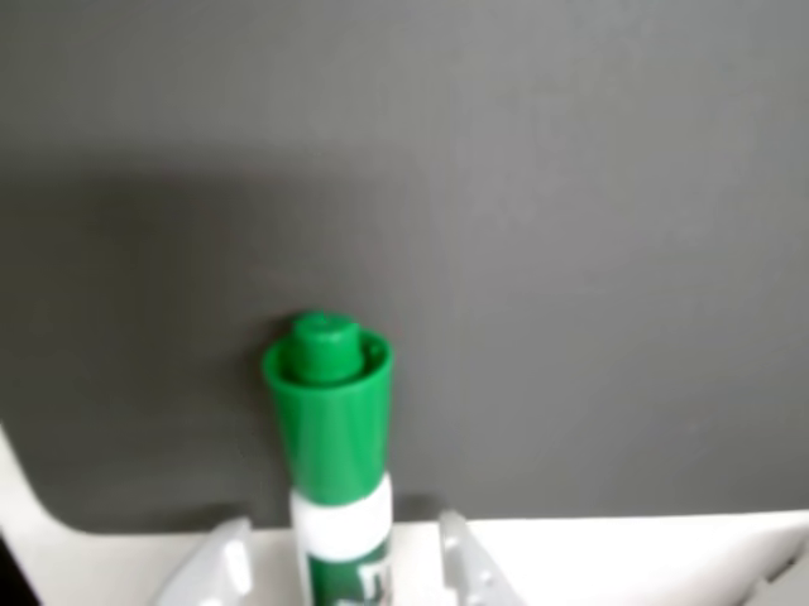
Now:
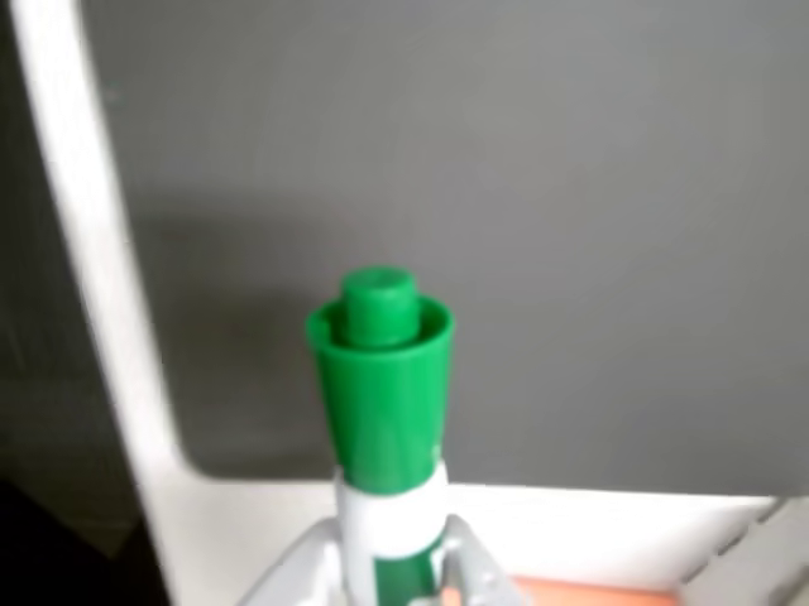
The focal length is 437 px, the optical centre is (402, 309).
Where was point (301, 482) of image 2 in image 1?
[207, 535]
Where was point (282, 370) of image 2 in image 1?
[148, 388]
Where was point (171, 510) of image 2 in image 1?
[51, 574]
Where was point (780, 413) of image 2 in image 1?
out of view
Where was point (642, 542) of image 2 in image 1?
[670, 576]
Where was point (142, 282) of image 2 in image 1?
out of view
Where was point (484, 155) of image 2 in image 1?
[395, 29]
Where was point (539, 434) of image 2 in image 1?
[522, 451]
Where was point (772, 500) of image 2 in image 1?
out of view
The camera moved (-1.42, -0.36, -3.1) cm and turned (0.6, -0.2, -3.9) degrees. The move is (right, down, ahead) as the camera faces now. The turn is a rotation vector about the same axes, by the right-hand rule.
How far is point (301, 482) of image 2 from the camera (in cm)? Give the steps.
In image 1: (207, 535)
Lens distortion: small
Corrected for the turn = (207, 535) rotated by (-0.6, 0.2, 3.9) degrees = (193, 527)
Shift in x = 193 - 301 = -108 px
Pixels from centre = 193 - 402 = -209 px
Depth = (focal length * move right - pixels from centre * move ahead) / shift = (437 * (-1.42) - (-209) * (-3.1)) / (-108) = (-620.54 - 647.9) / (-108) = -1268.44 / (-108) = 11.7 cm
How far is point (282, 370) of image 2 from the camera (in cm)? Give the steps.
In image 1: (148, 388)
Lens distortion: small
Corrected for the turn = (148, 388) rotated by (-0.6, 0.2, 3.9) degrees = (145, 375)
Shift in x = 145 - 282 = -137 px
Pixels from centre = 145 - 402 = -257 px
Depth = (focal length * move right - pixels from centre * move ahead) / shift = (437 * (-1.42) - (-257) * (-3.1)) / (-137) = (-620.54 - 796.7) / (-137) = -1417.24 / (-137) = 10.3 cm
